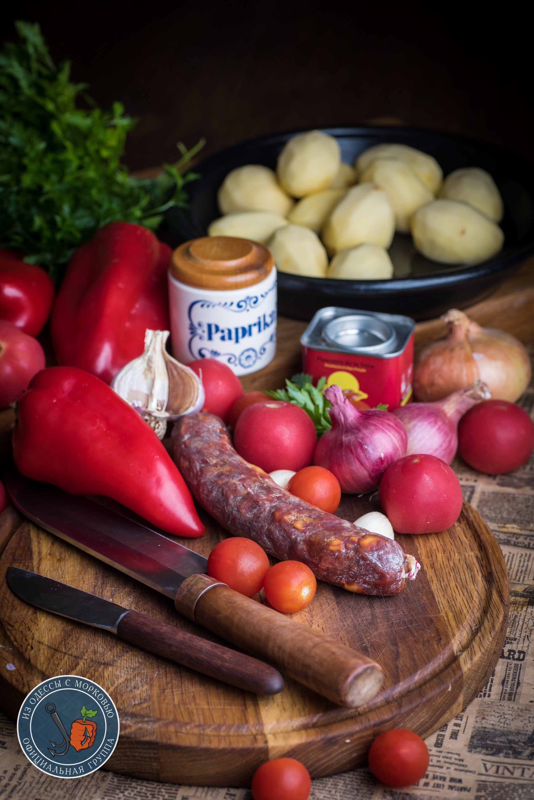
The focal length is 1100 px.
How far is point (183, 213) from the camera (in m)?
0.849
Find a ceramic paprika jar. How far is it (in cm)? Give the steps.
Location: (223, 301)
Opposite edges: (211, 236), (236, 373)
Size in the image = √((236 − 211)² + (373 − 236)²) = 139 px
Actual size ≈ 9.3 cm
Depth = focal length × actual size ÷ size in the image = 1100 × 9.3 ÷ 139 = 73.6 cm
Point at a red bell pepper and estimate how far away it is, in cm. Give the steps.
Location: (99, 448)
Opposite edges: (24, 395), (203, 526)
Size in the image = √((203 − 24)² + (526 − 395)²) = 222 px
Actual size ≈ 12.9 cm
Depth = focal length × actual size ÷ size in the image = 1100 × 12.9 ÷ 222 = 63.9 cm
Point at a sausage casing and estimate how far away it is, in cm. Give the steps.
Location: (283, 513)
Opposite edges: (172, 441), (400, 590)
Size in the image = √((400 − 172)² + (590 − 441)²) = 272 px
Actual size ≈ 14.9 cm
Depth = focal length × actual size ÷ size in the image = 1100 × 14.9 ÷ 272 = 60.3 cm
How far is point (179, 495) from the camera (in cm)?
62.2
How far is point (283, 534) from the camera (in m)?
0.593
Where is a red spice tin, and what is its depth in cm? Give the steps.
Location: (362, 354)
Opposite edges: (306, 329), (411, 376)
Size in the image = √((411 − 306)² + (376 − 329)²) = 115 px
Actual size ≈ 7.5 cm
Depth = focal length × actual size ÷ size in the image = 1100 × 7.5 ÷ 115 = 71.7 cm
